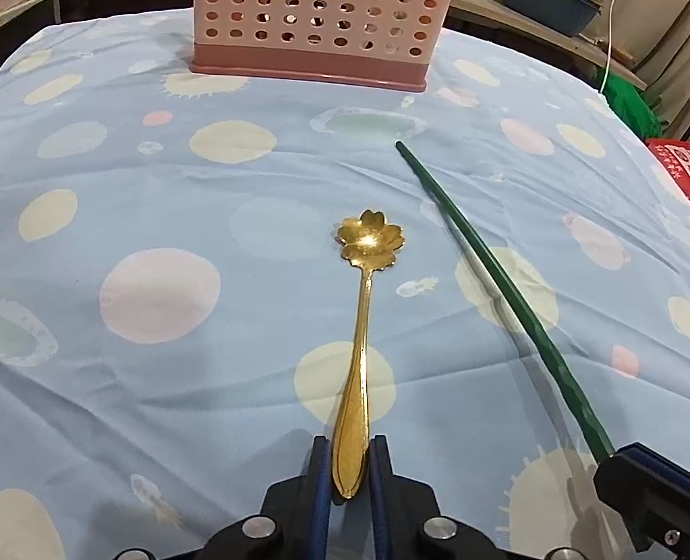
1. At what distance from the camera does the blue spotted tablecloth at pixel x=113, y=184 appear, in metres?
About 0.183 metres
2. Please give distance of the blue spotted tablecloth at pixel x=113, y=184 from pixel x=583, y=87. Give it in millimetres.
About 580 millimetres
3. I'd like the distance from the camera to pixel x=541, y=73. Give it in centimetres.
About 43.6 centimetres
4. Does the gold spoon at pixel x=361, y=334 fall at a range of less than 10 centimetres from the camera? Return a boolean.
False
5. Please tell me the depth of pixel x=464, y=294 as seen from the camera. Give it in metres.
About 0.173 metres
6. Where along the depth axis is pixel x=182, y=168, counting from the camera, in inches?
About 7.7 inches
